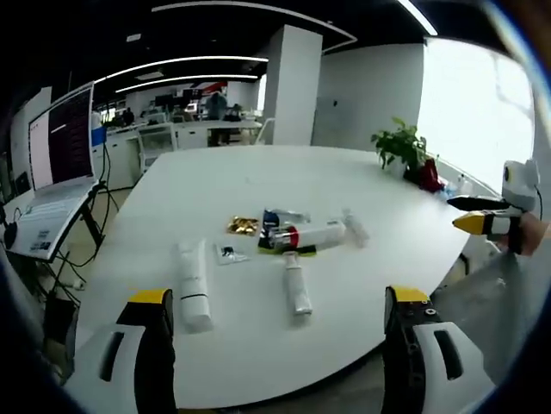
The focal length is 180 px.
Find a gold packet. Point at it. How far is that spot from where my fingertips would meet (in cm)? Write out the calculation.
Where the fingertips would meet: at (275, 277), depth ~ 12.4 cm
Gold packet: at (245, 226), depth ~ 41.0 cm
Ahead = object depth - fingertip depth = 41.0 - 12.4 = 28.6 cm
Right of the fingertips ~ -7.3 cm
Down from the fingertips ~ -0.7 cm
Straight-line distance = sqrt(ahead**2 + right**2 + down**2) = sqrt(28.6**2 + (-7.3)**2 + (-0.7)**2) = 29.5 cm
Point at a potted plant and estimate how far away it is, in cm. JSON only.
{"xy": [400, 150], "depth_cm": 81.0}
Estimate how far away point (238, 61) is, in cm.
420.0
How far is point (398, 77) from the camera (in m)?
1.735
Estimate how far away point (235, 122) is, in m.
2.721
